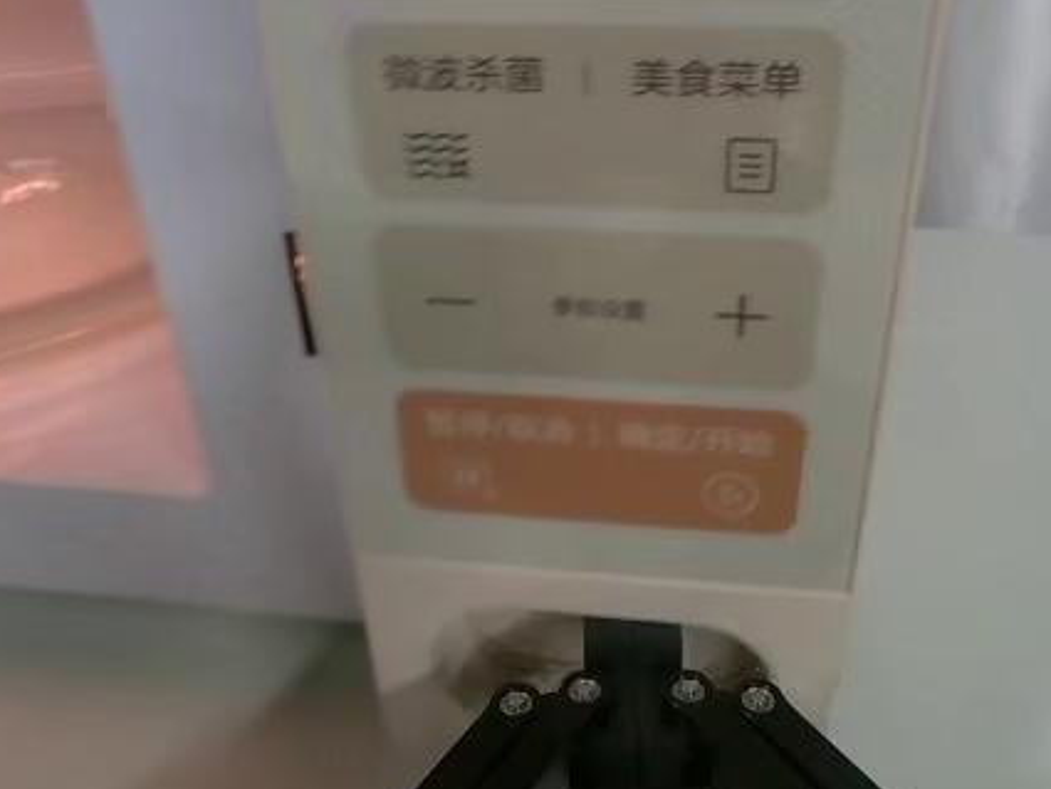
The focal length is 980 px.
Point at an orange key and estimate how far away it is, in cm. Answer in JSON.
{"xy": [599, 463], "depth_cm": 14.3}
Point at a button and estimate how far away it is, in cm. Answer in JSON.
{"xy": [530, 654], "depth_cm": 16.6}
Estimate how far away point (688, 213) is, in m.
0.122
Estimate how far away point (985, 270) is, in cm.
36.6
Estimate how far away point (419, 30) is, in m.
0.115
